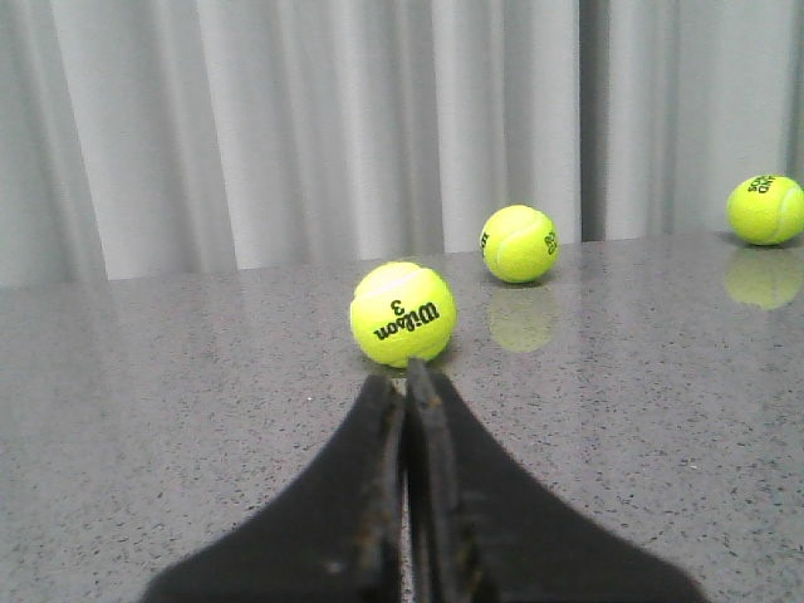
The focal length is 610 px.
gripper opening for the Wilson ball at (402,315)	6.6 centimeters
